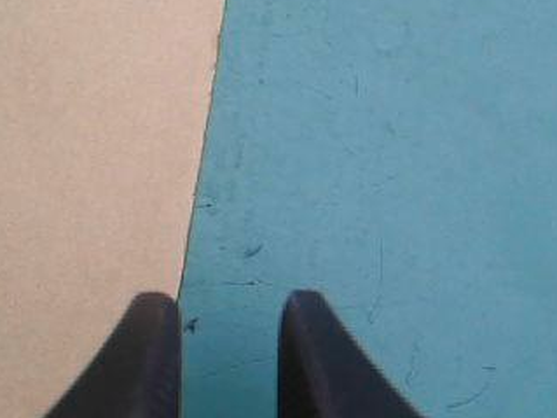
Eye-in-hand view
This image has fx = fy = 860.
Query: Need depth of the spot at 210,235 from the camera. Answer in a sentence.
Result: The depth is 30.8 cm.
Query: From where this photo was taken, how far away is the spot at 37,90? Tell me briefly.
Result: About 30.8 cm.
Query: The spot at 135,404 and the spot at 98,28: how much farther off is the second one? Tell me briefly.
Result: by 22.6 cm
